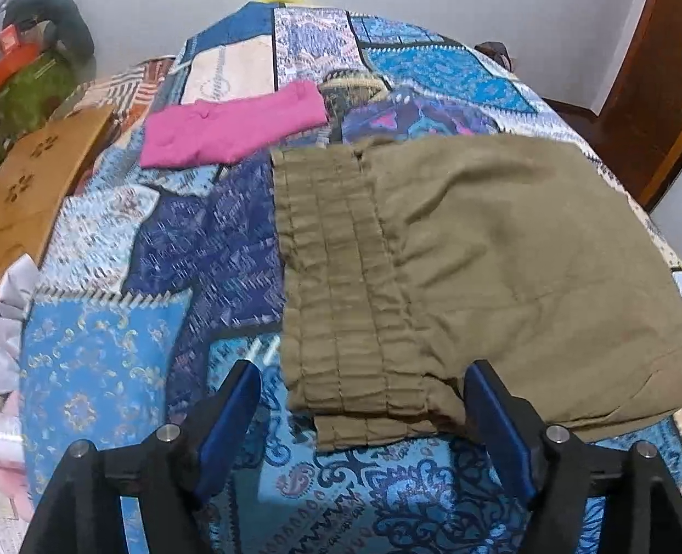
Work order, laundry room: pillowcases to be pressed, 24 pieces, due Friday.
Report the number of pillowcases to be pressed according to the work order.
The work order lists 24 pieces to be pressed.
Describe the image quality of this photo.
Fairly clear, slightly soft and grainy
Report the depth value at the patchwork bedspread at x=96, y=363. (Unit: centimeters) Return JSON.
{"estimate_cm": 20.1}
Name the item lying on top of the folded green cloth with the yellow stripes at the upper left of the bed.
That folded cloth is plain pink, with nothing on it
Can you tell me which is farther away, the spot at x=327, y=207 or the folded pink garment at x=232, y=127? Return JSON.
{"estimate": "folded pink garment at x=232, y=127"}
Distance between the folded pink garment at x=232, y=127 and the spot at x=294, y=511 please
(Unit: centimeters) Return JSON.
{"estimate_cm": 43.8}
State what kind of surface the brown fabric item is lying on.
It is lying on a bed covered with a patterned patchwork spread.
Using depth, how far is the spot at x=519, y=47 from the patchwork bedspread at x=96, y=363, in centimeters? Return JSON.
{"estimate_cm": 208.6}
